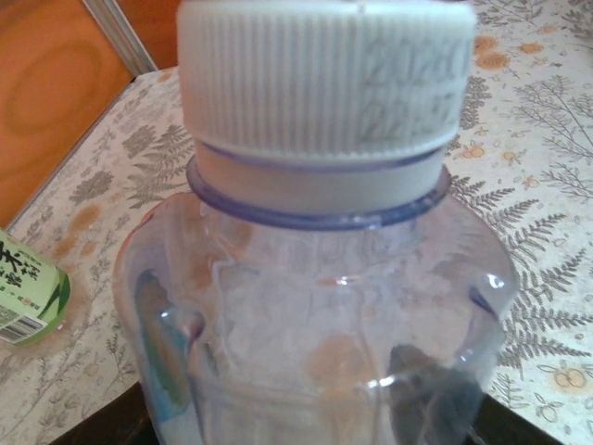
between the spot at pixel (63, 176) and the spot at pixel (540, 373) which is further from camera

the spot at pixel (63, 176)

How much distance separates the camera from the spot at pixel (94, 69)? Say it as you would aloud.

sixty-three centimetres

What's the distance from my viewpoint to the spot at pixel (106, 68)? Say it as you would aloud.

sixty-five centimetres

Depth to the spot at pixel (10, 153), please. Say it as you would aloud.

fifty centimetres

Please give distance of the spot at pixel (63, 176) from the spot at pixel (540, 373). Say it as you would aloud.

fifty-seven centimetres

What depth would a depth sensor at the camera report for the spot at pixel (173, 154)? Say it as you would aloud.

forty-five centimetres

